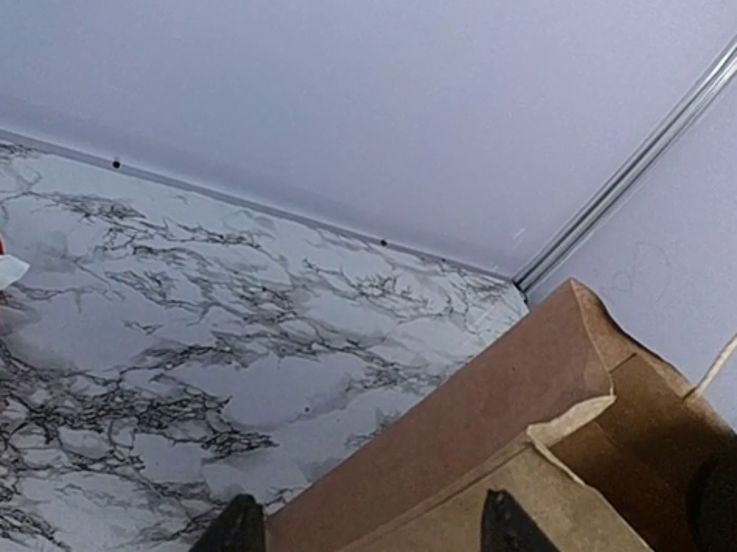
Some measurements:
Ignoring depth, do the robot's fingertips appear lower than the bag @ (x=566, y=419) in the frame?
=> Yes.
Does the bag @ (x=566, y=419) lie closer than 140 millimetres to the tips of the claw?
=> Yes.
